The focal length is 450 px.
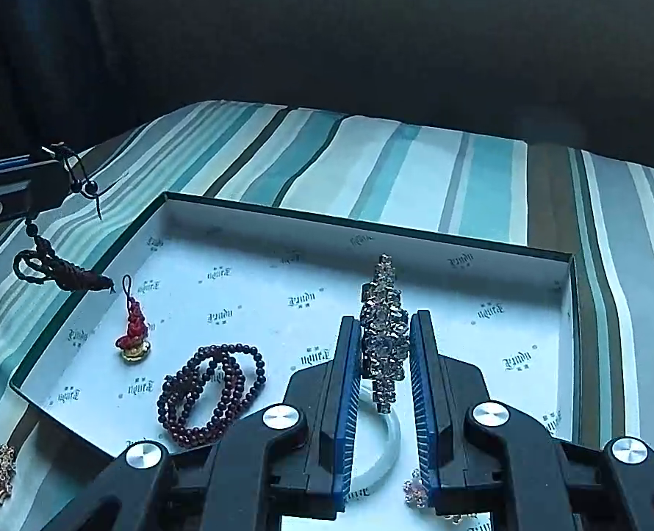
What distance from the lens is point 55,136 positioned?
2.455ft

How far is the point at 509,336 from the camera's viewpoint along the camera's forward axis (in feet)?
0.89

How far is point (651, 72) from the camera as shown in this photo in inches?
19.90

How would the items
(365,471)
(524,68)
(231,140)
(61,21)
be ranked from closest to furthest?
(365,471)
(231,140)
(524,68)
(61,21)

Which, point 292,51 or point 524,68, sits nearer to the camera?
point 524,68

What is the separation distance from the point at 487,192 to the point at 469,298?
13.8 centimetres

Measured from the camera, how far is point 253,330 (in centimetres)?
30.2

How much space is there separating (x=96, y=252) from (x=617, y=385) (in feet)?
1.41

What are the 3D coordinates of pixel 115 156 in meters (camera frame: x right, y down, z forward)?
(-0.290, -0.139, 0.549)

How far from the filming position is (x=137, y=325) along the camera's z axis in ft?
0.98

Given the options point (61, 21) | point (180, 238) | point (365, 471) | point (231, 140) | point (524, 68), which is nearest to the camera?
point (365, 471)

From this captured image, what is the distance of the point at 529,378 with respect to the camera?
0.815 ft

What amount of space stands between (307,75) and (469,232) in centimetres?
52.0

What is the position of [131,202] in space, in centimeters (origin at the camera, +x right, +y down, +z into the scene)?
(-21.4, -6.3, 45.5)

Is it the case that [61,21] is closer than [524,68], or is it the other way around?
[524,68]

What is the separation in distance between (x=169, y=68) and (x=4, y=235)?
0.56 meters

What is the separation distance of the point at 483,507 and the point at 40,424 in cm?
30.8

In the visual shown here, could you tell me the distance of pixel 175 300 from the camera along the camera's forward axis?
0.33 metres

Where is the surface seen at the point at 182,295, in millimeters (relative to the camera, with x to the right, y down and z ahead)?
(-110, 24, 330)

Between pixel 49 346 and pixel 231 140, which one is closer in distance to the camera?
pixel 49 346

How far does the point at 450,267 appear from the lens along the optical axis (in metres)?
0.31

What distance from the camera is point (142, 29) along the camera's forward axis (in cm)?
78.9

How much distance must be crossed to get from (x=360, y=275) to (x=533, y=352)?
5.27 inches
